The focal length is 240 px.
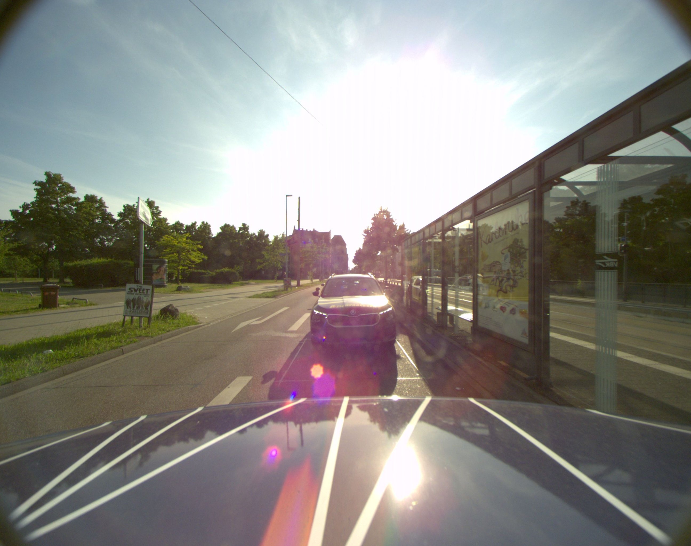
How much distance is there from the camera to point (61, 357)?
471 centimetres

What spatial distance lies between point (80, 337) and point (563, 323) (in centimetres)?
1435

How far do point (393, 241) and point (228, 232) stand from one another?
147ft

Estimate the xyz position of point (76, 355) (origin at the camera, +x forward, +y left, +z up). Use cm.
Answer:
(484, 540, -159)

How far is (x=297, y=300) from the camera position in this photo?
50.4ft

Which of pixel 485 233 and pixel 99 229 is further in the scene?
pixel 99 229

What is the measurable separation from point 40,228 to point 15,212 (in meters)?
2.51

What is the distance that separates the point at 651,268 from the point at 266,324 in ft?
98.7

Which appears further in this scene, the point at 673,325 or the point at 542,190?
the point at 673,325

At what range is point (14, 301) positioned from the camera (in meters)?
12.8

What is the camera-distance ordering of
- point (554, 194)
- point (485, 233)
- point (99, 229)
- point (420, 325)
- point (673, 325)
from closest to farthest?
1. point (554, 194)
2. point (485, 233)
3. point (420, 325)
4. point (673, 325)
5. point (99, 229)

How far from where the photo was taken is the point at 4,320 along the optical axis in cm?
775

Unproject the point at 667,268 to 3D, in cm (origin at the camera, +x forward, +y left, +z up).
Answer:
(1910, -2527, 57)

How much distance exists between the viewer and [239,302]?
13.6 meters

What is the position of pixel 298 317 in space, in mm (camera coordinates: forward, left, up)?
(9448, 1879, -1641)

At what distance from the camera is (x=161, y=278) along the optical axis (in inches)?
852

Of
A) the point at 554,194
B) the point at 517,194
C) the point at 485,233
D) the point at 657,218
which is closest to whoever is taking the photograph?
the point at 554,194

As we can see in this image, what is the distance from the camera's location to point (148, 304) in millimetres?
6432

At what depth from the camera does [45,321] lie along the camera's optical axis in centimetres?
767

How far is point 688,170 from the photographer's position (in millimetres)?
2611

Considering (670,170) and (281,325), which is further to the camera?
(281,325)

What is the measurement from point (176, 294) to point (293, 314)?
1167 cm

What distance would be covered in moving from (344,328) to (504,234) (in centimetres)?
285
